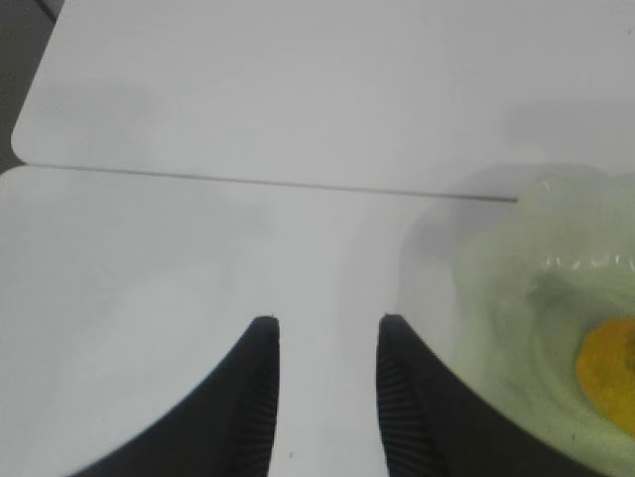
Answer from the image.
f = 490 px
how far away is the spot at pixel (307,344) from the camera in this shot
327 mm

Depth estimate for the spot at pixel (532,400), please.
301 mm

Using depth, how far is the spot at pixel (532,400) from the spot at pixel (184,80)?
354 mm

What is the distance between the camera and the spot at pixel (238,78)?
414 mm

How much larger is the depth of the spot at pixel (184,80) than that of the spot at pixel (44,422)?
98 mm

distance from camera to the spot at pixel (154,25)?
441 mm

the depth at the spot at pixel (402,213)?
358 mm

